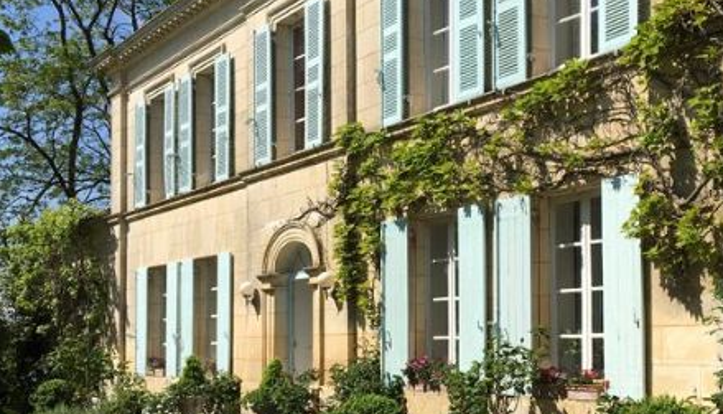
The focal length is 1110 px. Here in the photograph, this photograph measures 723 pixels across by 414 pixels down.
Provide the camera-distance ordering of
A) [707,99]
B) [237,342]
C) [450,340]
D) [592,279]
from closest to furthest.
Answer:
[707,99] → [592,279] → [450,340] → [237,342]

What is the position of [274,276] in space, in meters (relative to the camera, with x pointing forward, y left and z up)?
(13.21, 1.02, -0.81)

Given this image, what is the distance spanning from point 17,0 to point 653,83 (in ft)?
68.7

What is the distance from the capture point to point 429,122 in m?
9.95

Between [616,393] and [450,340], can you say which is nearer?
[616,393]

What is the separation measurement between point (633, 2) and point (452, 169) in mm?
2441

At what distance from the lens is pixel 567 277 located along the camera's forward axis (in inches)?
347

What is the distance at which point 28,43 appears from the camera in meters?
26.4

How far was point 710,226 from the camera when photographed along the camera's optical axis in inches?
281

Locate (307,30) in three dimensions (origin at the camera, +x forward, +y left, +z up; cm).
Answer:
(1252, 61, 197)

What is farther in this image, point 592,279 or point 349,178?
point 349,178

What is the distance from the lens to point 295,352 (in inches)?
520

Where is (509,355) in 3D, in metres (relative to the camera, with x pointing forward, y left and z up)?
(8.72, -1.16, -1.17)

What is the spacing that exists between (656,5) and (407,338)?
4.23 m

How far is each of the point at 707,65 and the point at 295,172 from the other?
633 centimetres

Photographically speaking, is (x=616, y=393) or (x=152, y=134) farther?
(x=152, y=134)

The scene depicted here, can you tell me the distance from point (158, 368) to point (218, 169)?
3752 mm

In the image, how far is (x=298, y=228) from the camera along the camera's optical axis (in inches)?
494

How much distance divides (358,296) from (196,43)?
6323 millimetres

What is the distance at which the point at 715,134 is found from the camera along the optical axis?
7139 millimetres

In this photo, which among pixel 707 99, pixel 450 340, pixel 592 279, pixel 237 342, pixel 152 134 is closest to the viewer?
pixel 707 99

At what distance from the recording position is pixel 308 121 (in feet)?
40.9

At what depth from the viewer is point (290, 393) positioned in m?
11.3
